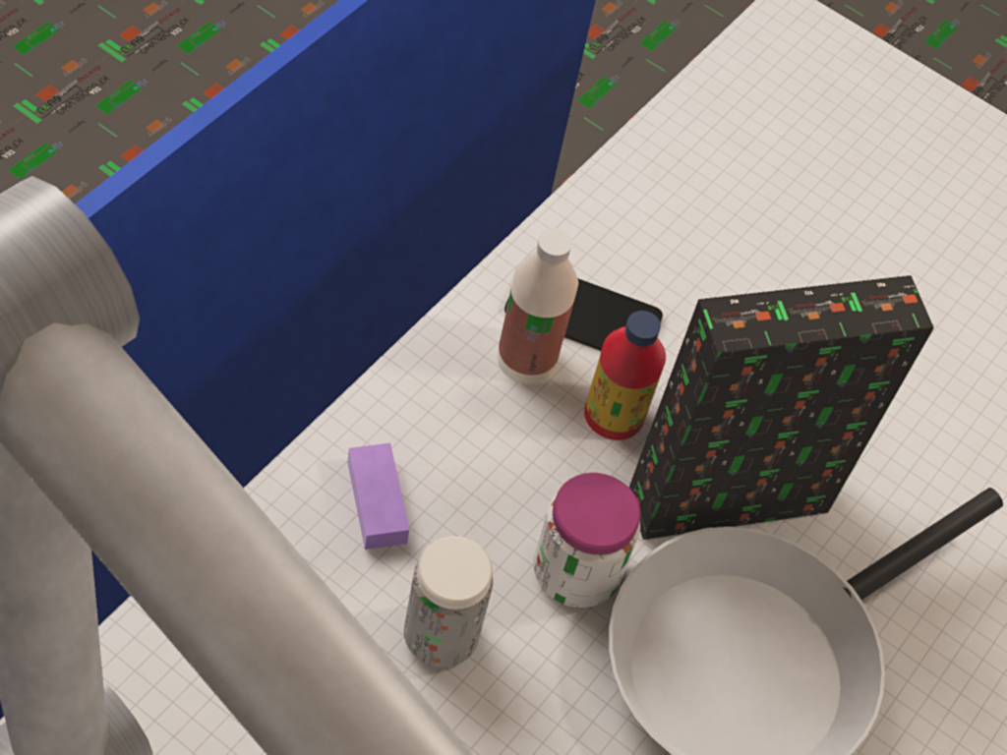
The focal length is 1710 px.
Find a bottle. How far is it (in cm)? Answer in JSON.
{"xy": [538, 310], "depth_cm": 153.8}
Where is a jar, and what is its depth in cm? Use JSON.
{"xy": [587, 540], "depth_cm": 142.0}
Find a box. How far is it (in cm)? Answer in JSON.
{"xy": [775, 402], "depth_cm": 139.4}
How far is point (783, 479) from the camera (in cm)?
151.5
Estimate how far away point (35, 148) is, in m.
2.88
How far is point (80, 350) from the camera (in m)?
0.73
